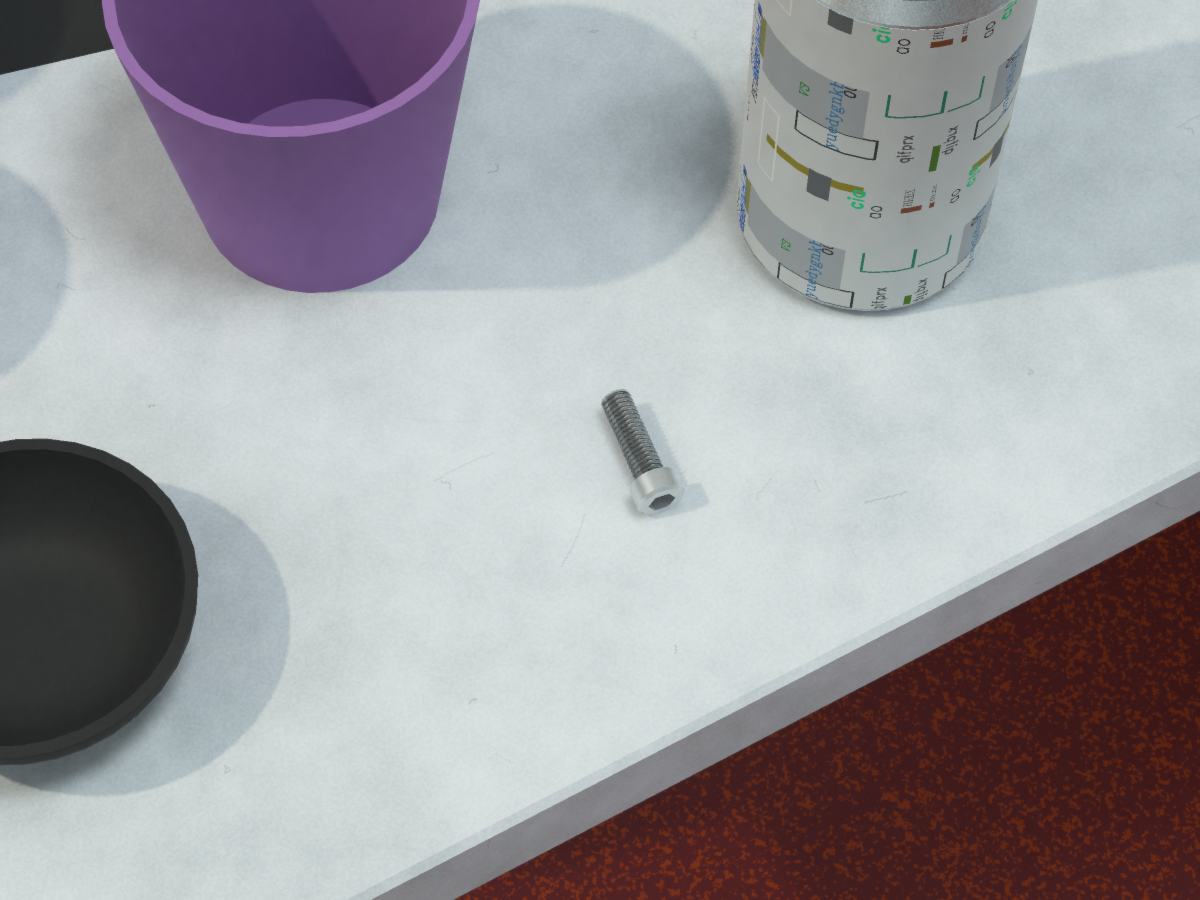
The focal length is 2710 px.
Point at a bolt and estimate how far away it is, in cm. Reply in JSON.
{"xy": [641, 456], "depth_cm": 67.1}
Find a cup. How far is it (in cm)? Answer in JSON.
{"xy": [303, 73], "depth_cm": 72.5}
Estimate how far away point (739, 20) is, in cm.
75.3
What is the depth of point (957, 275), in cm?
70.3
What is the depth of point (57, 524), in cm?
66.1
